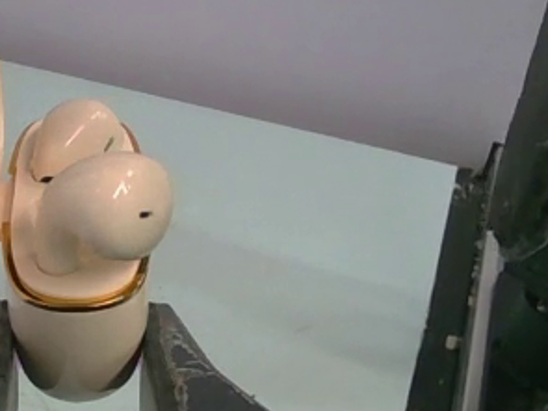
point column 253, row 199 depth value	71.7 cm.
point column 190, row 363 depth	11.0 cm.
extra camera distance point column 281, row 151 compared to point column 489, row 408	24.6 cm.
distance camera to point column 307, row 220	70.5 cm.
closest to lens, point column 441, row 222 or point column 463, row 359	Point column 463, row 359.
